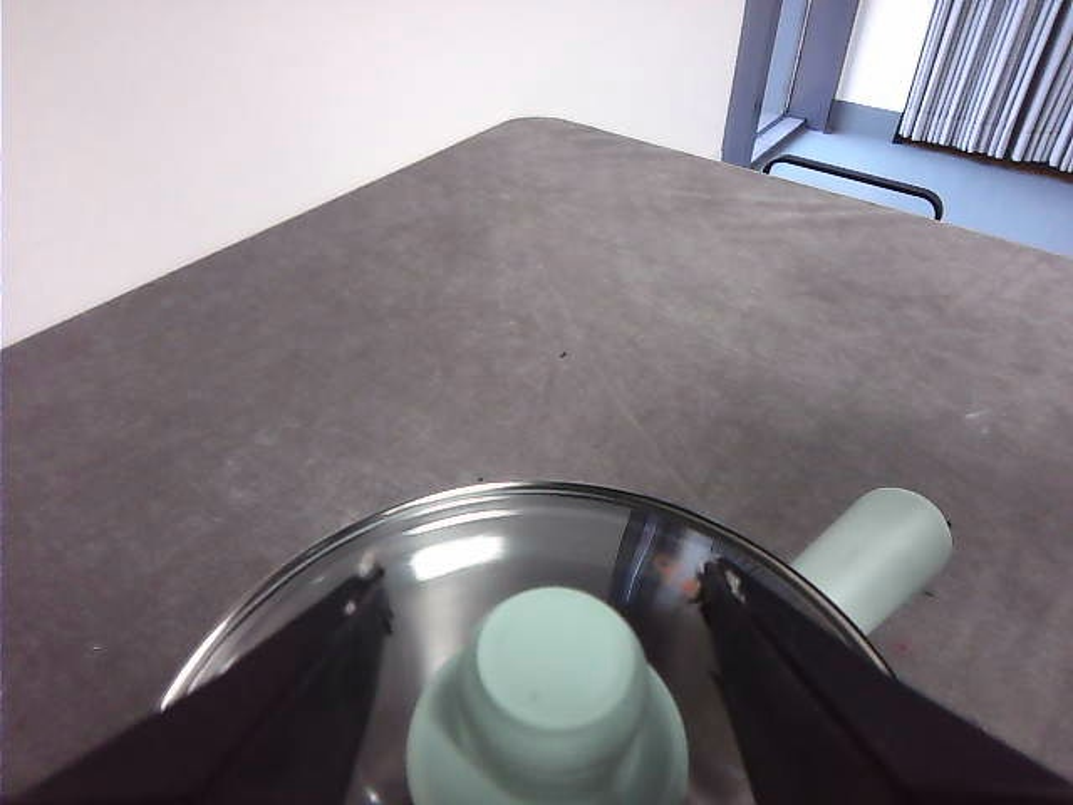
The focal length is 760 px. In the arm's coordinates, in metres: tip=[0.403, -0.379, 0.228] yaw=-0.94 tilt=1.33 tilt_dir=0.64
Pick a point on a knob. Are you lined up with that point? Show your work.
Knob: at (552, 685)
Where the gripper would land if it went straight down: (549, 579)
Gap right in the image ~ 0.000 m
Gap up in the image ~ -0.021 m
Image right, in the arm's axes = (cos(yaw), sin(yaw)) = (cos(-0.94), sin(-0.94)) = (0.590, -0.808)
Image up, in the arm's axes = (-sin(yaw), cos(yaw)) = (0.808, 0.590)
Move = gap right * image right + gap up * image up = 0.000 * (0.590, -0.808) + (-0.021) * (0.808, 0.590) = (-0.017, -0.012) m
Target = tip + move = (0.403, -0.379) + (-0.017, -0.012) = (0.386, -0.391) m
Length of the move = sqrt((-0.017)**2 + (-0.012)**2) = 0.021 m
Lined up (within 0.02 m)? 0.021 >= 0.02, so no
